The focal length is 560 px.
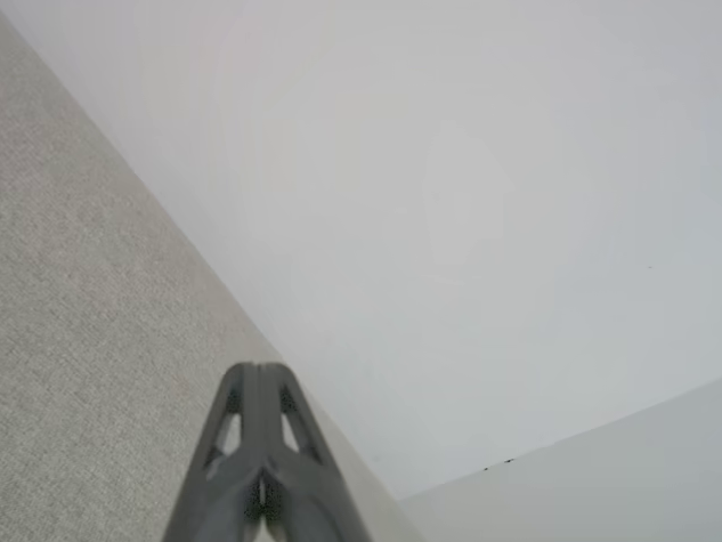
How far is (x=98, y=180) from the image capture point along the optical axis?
1.027ft

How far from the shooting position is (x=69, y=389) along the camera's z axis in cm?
21.3

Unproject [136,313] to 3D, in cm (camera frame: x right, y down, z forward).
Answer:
(-11.7, 2.2, 27.9)

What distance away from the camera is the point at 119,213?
1.033ft

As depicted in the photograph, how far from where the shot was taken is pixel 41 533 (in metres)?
0.17

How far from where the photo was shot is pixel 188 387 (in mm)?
288

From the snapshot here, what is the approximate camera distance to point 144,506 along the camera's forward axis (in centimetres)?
21.9

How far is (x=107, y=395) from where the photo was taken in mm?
231

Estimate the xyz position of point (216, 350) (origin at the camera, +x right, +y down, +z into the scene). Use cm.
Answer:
(-8.9, 4.9, 33.4)

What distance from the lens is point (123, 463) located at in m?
0.22

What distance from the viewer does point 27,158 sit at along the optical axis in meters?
0.26
